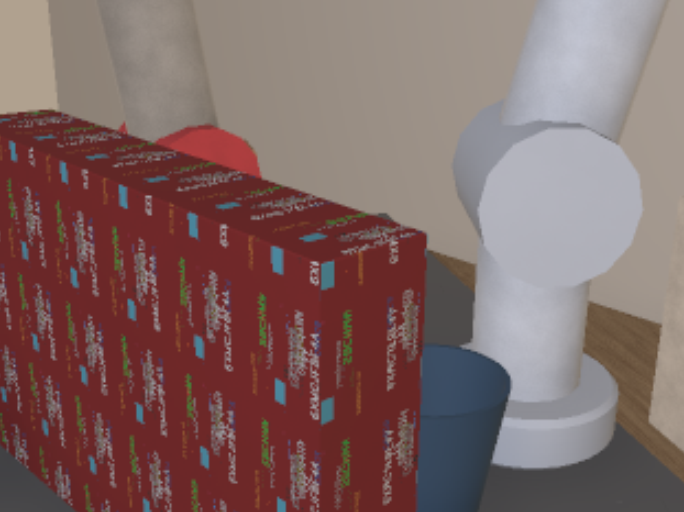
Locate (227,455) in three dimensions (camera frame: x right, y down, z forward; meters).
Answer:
(-0.046, 0.082, 0.374)

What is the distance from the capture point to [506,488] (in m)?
0.520

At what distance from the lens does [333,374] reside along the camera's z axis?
0.319 meters

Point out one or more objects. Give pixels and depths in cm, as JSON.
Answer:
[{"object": "box", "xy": [212, 383], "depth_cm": 37.0}]

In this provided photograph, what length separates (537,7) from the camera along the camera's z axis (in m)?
0.497

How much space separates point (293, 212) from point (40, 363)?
0.214m

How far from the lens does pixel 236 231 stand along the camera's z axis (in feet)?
1.093

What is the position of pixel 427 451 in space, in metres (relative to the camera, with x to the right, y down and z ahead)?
(0.044, 0.100, 0.453)

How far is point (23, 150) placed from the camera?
45.4cm

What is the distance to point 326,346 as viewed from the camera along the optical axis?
31.2cm

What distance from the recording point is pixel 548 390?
0.545 meters

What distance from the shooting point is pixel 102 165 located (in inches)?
16.49
